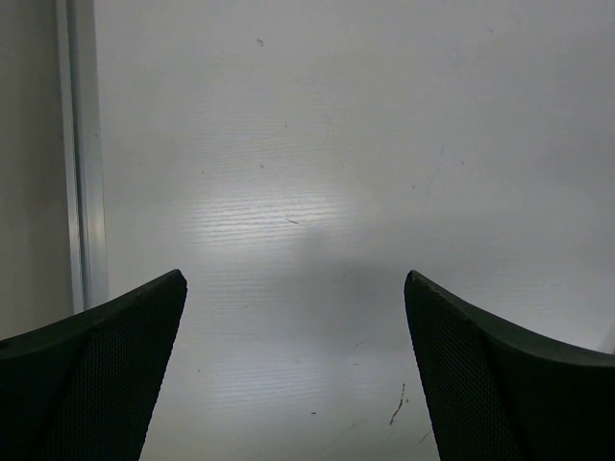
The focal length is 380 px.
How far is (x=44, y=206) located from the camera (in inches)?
13.97

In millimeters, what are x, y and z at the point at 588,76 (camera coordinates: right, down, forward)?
(260, -146, 345)

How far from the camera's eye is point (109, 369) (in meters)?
0.092

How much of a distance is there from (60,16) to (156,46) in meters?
0.104

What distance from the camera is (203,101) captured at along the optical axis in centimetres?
34.6

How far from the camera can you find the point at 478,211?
0.345 meters

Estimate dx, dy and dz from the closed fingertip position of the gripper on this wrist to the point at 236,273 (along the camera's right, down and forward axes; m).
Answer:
(-0.059, 0.019, 0.196)

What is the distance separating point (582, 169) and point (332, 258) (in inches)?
9.64

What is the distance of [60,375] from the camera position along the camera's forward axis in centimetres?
7.4

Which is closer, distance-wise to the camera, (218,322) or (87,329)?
(87,329)

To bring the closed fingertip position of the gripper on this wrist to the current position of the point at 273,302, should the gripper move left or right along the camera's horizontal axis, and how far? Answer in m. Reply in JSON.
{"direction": "left", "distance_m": 0.025}

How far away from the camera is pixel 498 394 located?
0.244ft

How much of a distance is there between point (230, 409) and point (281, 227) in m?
0.174

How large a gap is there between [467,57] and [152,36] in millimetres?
292

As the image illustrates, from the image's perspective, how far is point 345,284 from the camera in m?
0.345

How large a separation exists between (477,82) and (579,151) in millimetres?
114

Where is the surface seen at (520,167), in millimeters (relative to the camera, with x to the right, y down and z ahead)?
(196, -61, 345)

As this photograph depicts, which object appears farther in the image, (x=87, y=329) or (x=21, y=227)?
(x=21, y=227)

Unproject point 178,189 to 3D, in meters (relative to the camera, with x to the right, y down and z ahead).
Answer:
(-0.119, -0.041, 0.346)

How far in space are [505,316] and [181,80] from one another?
1.214 feet

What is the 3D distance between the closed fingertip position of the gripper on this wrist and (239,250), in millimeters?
204

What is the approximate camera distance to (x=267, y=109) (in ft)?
1.134

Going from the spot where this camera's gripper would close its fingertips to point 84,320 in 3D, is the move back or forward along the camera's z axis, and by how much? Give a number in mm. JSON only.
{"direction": "back", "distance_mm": 56}

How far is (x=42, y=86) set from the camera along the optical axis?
1.167 ft
